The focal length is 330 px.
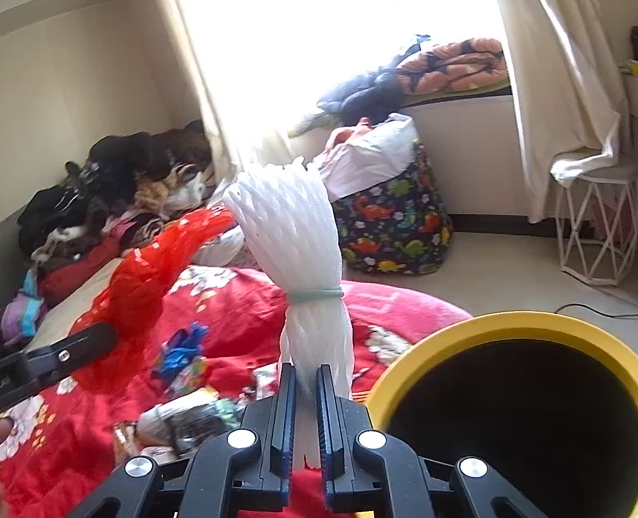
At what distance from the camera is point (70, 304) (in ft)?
3.605

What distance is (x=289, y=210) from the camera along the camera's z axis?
0.138 metres

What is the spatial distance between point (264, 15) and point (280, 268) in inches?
84.02

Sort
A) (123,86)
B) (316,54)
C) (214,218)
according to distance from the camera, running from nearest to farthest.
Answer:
(214,218)
(316,54)
(123,86)

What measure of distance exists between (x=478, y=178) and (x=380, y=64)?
27.29 inches

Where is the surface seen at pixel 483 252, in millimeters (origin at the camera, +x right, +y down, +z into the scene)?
(712, -43, 1308)

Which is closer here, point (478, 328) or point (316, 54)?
point (478, 328)

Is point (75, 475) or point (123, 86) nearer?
point (75, 475)

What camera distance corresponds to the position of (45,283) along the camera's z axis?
1.169 meters

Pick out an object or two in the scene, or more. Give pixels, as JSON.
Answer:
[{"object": "white wire stool", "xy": [595, 231]}]

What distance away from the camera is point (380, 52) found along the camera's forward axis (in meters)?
1.438

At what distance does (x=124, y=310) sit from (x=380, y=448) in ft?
0.507

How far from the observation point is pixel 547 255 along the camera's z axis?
1.122m

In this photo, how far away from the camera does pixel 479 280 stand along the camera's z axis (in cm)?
117.6

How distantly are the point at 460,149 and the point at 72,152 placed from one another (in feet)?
8.267

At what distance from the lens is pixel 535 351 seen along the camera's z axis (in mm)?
263

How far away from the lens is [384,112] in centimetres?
134.0

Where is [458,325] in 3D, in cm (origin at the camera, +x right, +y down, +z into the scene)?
(13.6, 6.2, 29.6)
